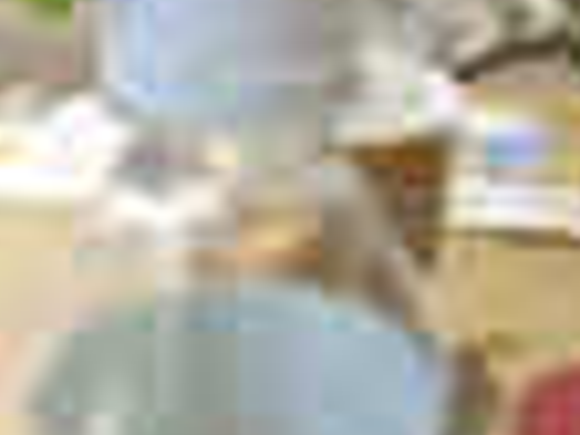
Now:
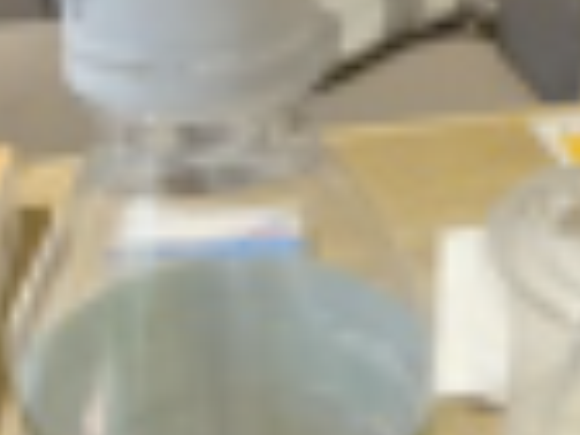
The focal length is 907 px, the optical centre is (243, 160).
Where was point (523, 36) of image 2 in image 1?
out of view
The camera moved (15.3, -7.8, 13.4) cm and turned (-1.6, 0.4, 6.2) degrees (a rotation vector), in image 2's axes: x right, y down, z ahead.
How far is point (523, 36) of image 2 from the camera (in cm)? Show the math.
Same point in image 1: out of view, so can't triangulate
Depth by eye ≈ 111.1 cm
